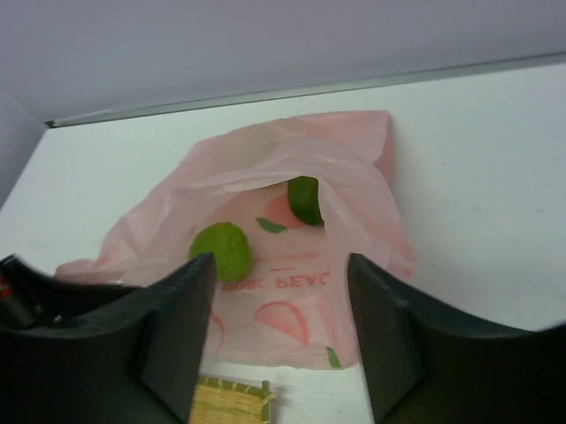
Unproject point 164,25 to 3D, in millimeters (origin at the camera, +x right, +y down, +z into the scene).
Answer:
(-187, -299, 556)

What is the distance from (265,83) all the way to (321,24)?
154mm

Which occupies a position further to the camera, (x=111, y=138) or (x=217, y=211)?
(x=111, y=138)

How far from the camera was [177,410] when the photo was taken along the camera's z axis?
9.6 cm

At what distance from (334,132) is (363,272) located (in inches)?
16.18

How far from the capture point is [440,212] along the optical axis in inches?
16.47

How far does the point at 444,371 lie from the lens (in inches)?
2.50

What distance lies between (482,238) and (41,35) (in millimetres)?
769

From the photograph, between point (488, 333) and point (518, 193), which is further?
point (518, 193)

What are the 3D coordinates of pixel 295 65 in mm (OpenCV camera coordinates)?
(27, -248, 595)

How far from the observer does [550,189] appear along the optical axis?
0.392 metres

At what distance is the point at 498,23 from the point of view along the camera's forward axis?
0.480 m

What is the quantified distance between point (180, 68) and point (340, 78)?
0.954 feet

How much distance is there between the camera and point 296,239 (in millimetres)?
455

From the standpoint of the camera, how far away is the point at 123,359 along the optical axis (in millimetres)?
68

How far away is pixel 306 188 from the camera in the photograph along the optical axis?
0.434 metres

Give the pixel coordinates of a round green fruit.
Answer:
(221, 252)

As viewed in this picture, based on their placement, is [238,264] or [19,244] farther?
[19,244]
